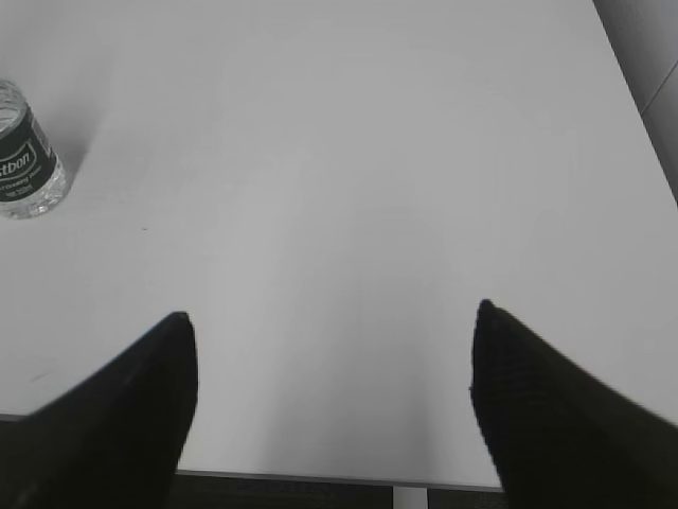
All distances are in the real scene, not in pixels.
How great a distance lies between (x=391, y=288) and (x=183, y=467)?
17.7cm

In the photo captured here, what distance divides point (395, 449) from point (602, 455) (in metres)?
0.271

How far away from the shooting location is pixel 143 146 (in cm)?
43.9

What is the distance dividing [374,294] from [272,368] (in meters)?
0.090

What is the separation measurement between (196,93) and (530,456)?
45.5cm

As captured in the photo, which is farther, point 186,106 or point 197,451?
point 186,106

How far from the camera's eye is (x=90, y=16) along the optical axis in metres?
0.529

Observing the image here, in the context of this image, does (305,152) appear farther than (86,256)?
Yes

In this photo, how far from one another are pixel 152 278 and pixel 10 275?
96 millimetres

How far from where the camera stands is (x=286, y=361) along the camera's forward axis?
0.345m

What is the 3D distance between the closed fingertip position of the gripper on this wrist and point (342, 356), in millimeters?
235

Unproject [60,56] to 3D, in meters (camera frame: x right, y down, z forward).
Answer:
(-0.263, -0.168, 0.493)

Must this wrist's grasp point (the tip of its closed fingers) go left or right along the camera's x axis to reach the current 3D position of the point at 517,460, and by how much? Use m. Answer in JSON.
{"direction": "right", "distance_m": 0.034}

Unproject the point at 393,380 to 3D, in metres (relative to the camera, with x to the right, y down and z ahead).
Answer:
(0.034, 0.096, 0.343)

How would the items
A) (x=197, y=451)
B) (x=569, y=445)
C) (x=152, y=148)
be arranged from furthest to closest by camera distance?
(x=152, y=148) → (x=197, y=451) → (x=569, y=445)

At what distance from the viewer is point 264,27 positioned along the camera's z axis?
0.544 meters

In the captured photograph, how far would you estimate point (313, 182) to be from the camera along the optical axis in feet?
1.416

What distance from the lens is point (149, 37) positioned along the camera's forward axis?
20.44 inches

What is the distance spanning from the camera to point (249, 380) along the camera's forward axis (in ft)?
1.102

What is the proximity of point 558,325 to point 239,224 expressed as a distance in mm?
247

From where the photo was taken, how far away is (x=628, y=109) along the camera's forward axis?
0.515 meters

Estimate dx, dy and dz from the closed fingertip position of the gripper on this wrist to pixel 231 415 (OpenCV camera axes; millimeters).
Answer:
(-67, 86, 202)

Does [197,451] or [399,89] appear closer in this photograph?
[197,451]

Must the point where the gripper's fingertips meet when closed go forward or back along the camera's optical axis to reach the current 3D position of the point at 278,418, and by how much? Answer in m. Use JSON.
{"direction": "forward", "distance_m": 0.203}

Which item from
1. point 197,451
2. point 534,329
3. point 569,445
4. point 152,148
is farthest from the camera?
point 152,148

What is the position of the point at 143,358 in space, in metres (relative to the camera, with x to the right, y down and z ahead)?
(-0.036, 0.022, 0.094)

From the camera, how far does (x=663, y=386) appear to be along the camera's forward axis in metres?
0.355
